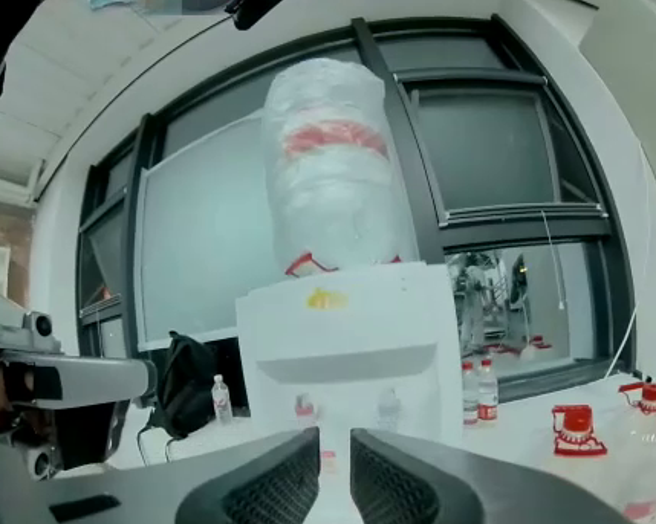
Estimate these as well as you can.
### Does the surface at [233, 158] lie beyond 2000 mm of the camera?
Nope

### Does the surface at [277, 200] lie beyond 920 mm of the camera?
Nope

### Does the surface at [184, 284] lie beyond 2000 mm of the camera?
Nope

